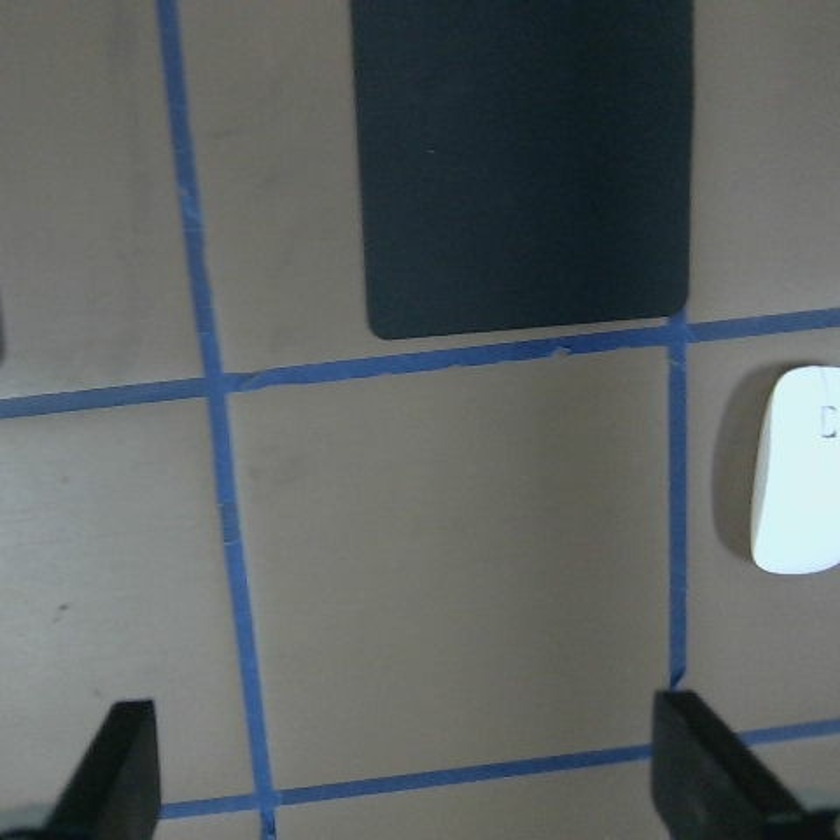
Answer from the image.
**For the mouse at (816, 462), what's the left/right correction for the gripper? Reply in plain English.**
Maybe 232 millimeters to the right.

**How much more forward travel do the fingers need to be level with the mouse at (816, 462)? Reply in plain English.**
About 260 millimeters along the axis.

